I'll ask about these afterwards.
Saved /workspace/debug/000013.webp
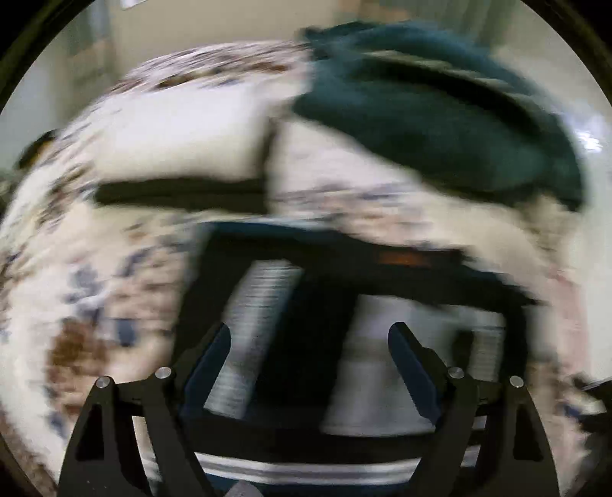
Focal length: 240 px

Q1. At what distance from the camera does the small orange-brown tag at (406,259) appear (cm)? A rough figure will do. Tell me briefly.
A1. I'd say 29 cm.

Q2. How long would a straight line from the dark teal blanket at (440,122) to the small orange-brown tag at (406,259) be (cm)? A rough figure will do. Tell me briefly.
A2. Around 23 cm.

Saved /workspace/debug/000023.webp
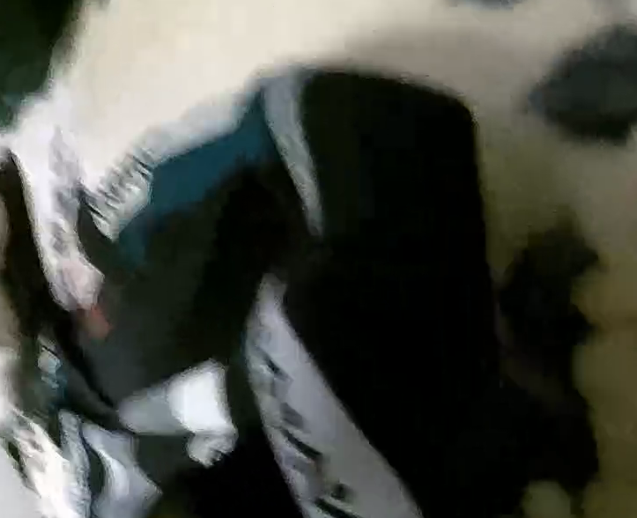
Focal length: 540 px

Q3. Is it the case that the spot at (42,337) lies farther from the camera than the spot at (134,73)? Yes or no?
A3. yes

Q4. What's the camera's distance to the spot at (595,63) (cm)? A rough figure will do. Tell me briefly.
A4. 8 cm, roughly.

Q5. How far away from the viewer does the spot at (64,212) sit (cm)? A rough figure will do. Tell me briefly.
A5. It's roughly 37 cm from the lens.

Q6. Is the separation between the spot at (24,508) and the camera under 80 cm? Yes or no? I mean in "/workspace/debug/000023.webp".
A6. no

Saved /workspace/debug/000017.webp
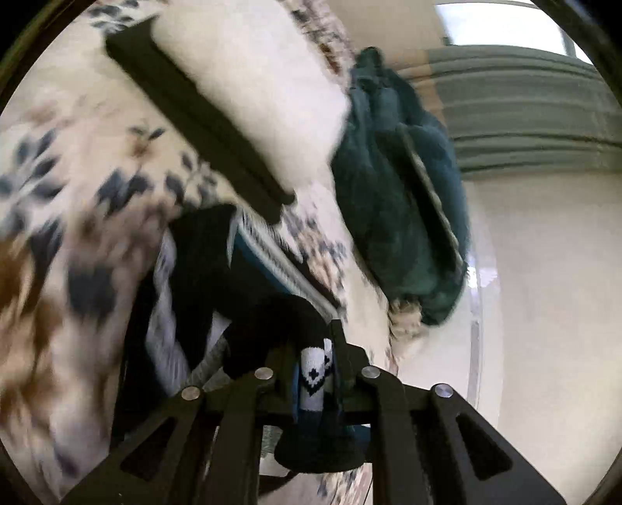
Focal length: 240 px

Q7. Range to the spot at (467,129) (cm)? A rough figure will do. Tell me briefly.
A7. The spot at (467,129) sits about 103 cm away.

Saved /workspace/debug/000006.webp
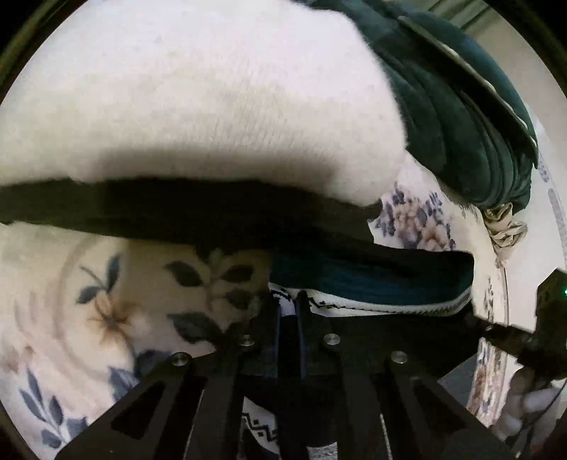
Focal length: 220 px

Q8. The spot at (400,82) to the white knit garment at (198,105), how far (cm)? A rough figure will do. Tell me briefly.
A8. Approximately 33 cm.

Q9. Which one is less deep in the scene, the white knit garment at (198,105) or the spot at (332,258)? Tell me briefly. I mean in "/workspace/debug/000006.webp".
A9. It looks like the white knit garment at (198,105) is nearer.

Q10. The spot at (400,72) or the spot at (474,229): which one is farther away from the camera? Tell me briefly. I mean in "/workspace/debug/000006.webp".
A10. The spot at (474,229) is deeper.

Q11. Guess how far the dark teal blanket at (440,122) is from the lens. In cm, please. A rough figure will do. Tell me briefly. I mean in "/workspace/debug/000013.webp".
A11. Estimated at 28 cm.

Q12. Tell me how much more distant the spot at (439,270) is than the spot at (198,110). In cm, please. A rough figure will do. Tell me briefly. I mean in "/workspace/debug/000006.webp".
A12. That's about 7 cm.

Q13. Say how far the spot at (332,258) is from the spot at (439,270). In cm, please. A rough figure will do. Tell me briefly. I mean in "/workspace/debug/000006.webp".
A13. Somewhere around 9 cm.

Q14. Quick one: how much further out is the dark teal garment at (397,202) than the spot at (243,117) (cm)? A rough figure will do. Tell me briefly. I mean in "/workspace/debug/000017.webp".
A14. It's 28 cm deeper.

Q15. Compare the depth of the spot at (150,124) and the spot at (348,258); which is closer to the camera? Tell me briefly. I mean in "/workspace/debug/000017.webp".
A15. I'd say the spot at (150,124).

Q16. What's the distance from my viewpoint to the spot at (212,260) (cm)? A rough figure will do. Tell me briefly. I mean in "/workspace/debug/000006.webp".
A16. Estimated at 12 cm.

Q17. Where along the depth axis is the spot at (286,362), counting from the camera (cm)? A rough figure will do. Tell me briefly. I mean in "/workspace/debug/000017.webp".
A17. That's 8 cm.

